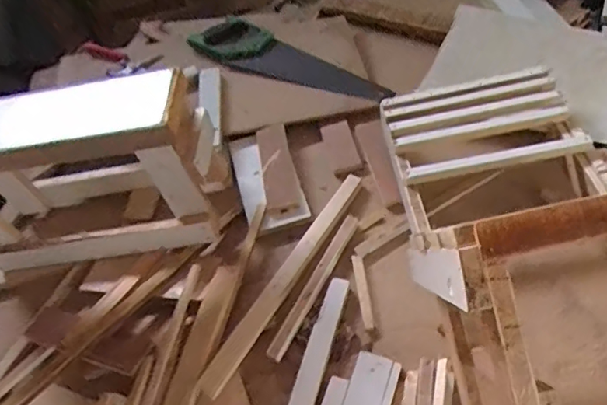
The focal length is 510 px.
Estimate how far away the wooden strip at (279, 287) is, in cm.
76.4
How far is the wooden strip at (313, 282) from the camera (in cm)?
75.1
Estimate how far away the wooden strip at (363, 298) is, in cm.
74.7
